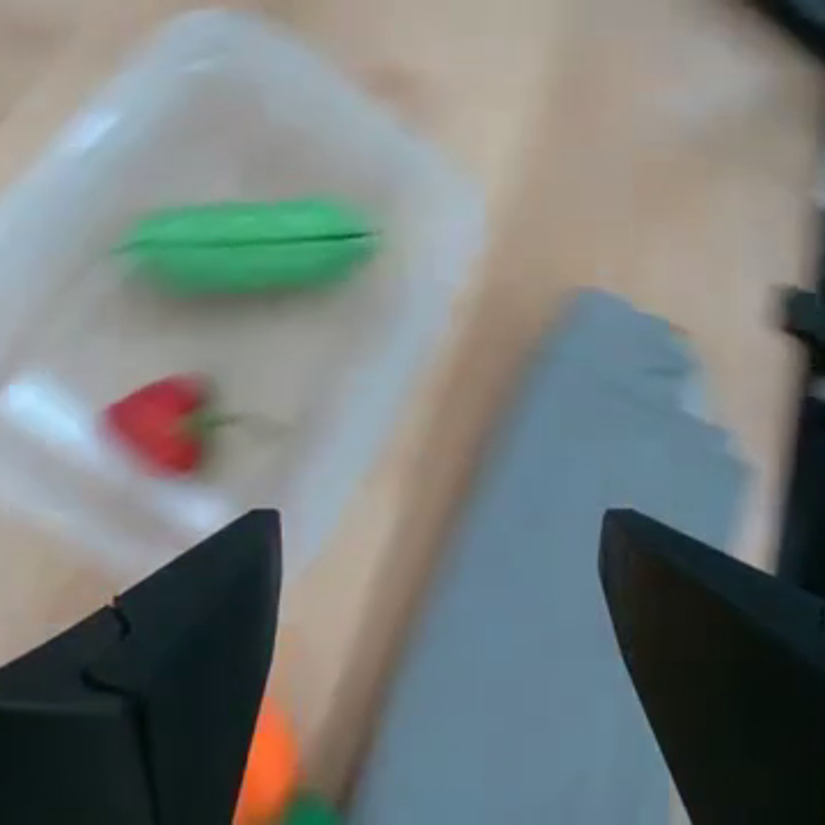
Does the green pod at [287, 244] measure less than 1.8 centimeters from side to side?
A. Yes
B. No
B. No
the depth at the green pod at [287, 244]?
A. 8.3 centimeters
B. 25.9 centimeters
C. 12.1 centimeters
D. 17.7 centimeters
B. 25.9 centimeters
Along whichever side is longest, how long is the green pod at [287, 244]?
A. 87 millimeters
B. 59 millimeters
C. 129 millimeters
A. 87 millimeters
